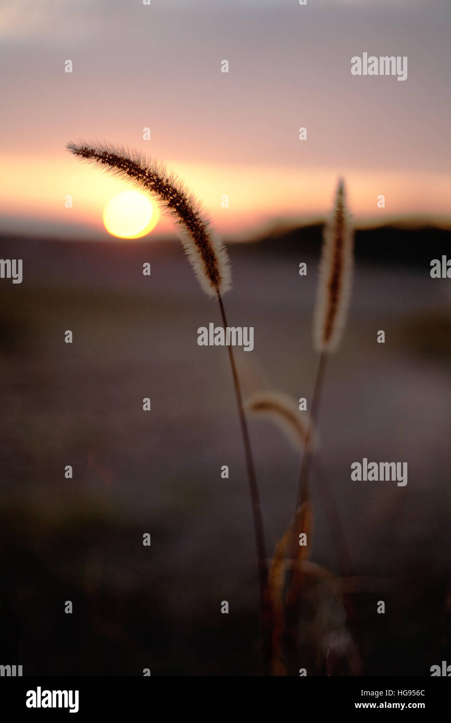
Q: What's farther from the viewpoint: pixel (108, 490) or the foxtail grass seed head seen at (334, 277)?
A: Pixel (108, 490)
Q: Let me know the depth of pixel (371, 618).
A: Approx. 0.360 m
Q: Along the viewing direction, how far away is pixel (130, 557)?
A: Approx. 0.393 m
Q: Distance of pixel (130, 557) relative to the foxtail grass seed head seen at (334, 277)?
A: Approx. 0.222 m
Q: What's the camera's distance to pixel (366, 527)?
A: Approx. 0.419 m
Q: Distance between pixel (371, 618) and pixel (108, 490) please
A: Approx. 0.187 m
